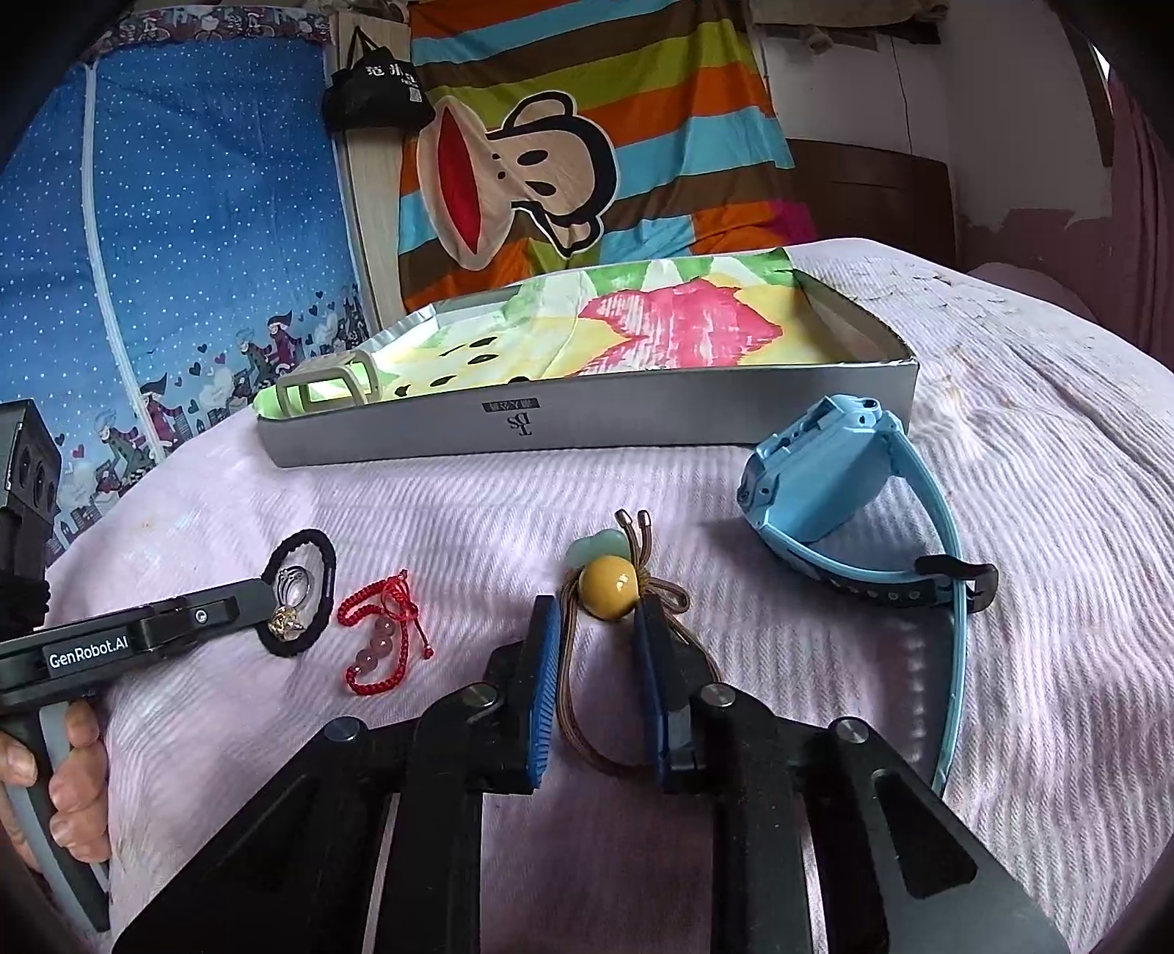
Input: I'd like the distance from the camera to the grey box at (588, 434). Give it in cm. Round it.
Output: I'd say 18 centimeters.
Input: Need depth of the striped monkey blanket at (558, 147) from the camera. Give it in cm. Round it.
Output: Around 118 centimeters.
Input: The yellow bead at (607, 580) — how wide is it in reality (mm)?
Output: Somewhere near 16 millimeters.
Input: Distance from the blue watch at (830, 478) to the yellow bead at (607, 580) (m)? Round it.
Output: 0.07 meters or so.
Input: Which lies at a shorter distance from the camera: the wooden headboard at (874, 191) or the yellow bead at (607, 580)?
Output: I'd say the yellow bead.
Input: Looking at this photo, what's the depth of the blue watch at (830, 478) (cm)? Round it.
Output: 12 centimeters or so.
